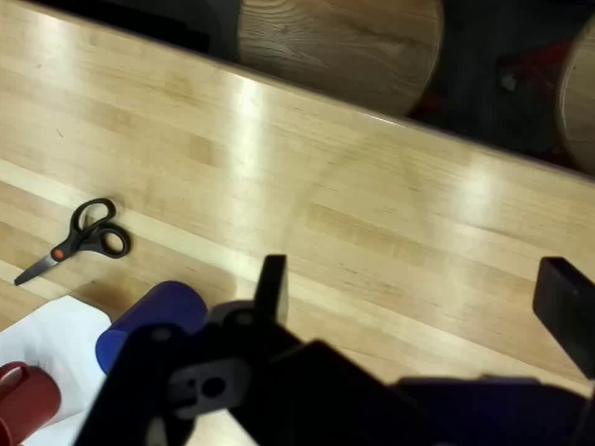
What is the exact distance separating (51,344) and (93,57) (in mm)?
365

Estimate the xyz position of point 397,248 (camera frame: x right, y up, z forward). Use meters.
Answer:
(0.095, -0.024, 0.424)

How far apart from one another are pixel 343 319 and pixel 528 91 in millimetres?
934

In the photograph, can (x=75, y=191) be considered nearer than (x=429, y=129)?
No

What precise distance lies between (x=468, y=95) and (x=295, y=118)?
2.925 feet

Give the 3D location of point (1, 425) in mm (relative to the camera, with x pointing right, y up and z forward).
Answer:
(-360, -248, 583)

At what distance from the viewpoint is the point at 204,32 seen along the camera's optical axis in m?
1.374

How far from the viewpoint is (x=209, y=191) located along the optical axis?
47.8 centimetres

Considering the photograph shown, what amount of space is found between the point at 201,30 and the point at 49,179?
3.226 feet

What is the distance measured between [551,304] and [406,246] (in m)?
0.277

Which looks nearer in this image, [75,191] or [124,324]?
[124,324]

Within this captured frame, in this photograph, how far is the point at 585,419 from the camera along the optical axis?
0.072 m

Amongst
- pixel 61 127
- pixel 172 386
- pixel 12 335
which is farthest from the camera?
pixel 12 335

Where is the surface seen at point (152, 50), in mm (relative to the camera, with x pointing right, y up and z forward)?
(-141, 169, 457)

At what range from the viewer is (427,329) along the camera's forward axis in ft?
1.429

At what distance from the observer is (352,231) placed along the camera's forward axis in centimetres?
43.5

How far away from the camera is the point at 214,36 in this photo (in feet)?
4.482

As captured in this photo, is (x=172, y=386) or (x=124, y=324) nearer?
(x=172, y=386)

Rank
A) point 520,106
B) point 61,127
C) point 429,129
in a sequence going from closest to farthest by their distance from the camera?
point 429,129, point 61,127, point 520,106

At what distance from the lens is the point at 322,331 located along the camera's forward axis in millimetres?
477

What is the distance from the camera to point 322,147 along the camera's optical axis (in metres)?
0.423

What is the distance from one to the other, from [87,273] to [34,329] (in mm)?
125

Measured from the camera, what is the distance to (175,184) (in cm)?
48.9
